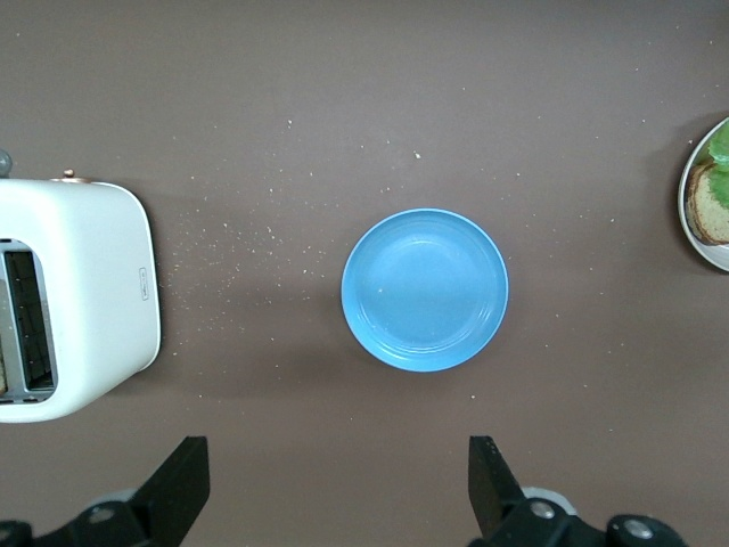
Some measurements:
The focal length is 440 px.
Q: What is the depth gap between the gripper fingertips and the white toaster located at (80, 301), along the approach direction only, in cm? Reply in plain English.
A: Moving straight along its axis, the tool tip reaches the level of the white toaster located at (80, 301) after 23.2 cm.
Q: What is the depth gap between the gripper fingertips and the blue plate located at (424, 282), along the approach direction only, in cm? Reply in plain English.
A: Moving straight along its axis, the tool tip reaches the level of the blue plate located at (424, 282) after 37.9 cm.
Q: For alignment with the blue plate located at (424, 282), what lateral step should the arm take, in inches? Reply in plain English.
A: The lateral offset of the blue plate located at (424, 282) from the gripper fingertips is 3.1 in right.
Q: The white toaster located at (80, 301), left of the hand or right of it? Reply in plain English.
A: For alignment with the white toaster located at (80, 301), the direction of travel is left.
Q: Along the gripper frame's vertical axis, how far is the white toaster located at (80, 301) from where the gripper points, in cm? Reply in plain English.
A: The up/down move of the end effector in its own frame that lines it up with the white toaster located at (80, 301) is 2.1 cm up.
